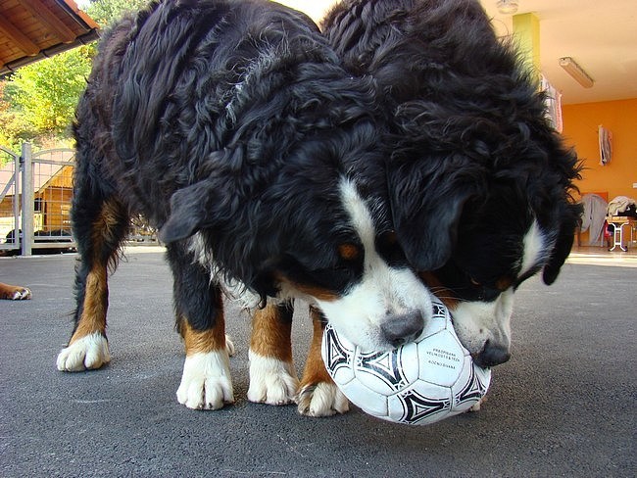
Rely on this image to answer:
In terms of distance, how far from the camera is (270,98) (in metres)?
1.56

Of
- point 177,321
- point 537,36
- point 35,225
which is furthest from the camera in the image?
point 35,225

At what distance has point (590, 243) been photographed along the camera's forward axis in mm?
14273

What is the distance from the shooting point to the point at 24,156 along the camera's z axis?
9703 mm

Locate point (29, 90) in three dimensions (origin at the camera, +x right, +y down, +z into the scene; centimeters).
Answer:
(-997, -513, 2002)

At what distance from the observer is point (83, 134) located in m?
2.71

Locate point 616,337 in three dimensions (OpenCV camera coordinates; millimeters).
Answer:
(1594, 526, 3096)

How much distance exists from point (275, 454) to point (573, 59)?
11392 millimetres

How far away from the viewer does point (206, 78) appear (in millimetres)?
1712

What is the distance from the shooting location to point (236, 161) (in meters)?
1.49

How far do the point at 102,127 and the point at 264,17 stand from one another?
88 centimetres

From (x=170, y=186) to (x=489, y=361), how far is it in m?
1.07

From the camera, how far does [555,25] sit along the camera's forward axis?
9.16m

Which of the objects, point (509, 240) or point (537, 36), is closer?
point (509, 240)

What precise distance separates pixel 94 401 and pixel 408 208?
128cm

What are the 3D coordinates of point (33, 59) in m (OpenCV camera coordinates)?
(-3.90, -2.46, 7.94)

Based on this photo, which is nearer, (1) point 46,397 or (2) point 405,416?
(2) point 405,416

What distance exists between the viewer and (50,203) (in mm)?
10477

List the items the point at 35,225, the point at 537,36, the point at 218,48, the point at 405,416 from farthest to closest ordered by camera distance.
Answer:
1. the point at 35,225
2. the point at 537,36
3. the point at 218,48
4. the point at 405,416

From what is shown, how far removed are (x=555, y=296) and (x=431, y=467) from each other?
12.9ft

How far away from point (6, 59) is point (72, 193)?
6426mm

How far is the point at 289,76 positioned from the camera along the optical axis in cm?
160

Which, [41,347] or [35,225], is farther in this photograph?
[35,225]
